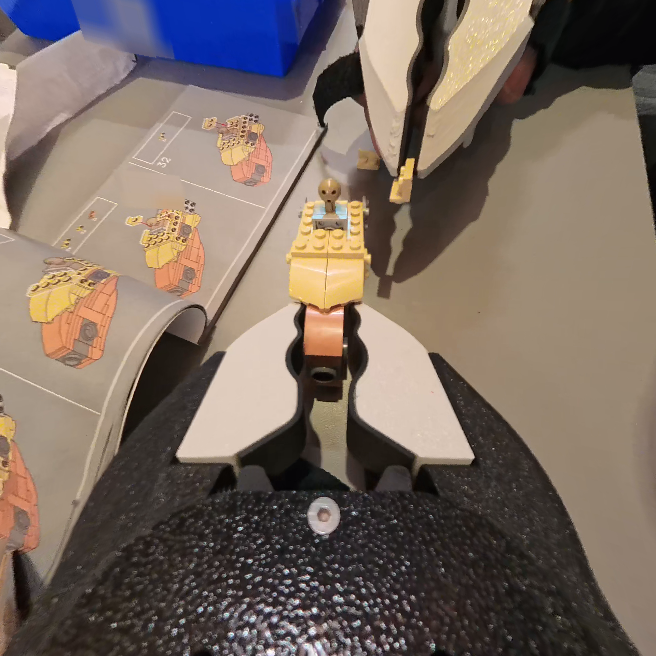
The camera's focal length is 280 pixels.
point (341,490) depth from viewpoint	0.14 meters
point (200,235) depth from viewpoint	0.18 meters
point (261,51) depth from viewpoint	0.22 meters
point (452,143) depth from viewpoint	0.11 meters
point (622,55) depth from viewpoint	0.23 meters
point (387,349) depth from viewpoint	0.10 meters
